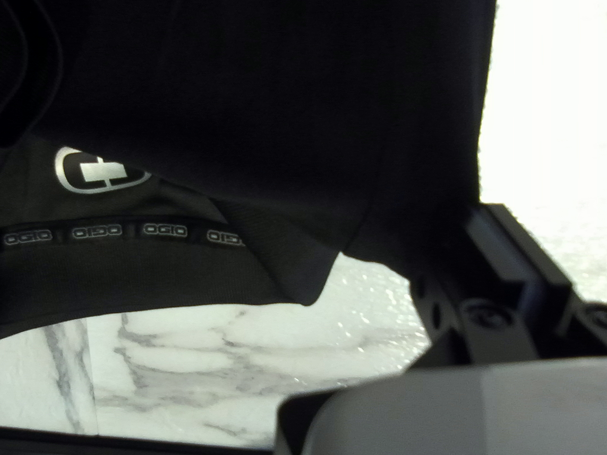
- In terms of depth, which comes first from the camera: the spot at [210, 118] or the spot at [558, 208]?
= spot at [210, 118]
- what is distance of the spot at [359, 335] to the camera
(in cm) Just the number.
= 29.0
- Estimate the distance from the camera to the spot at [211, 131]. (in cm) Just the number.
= 18.3
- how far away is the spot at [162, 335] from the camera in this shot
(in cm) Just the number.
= 28.5
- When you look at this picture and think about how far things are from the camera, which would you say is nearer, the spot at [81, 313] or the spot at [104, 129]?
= spot at [104, 129]
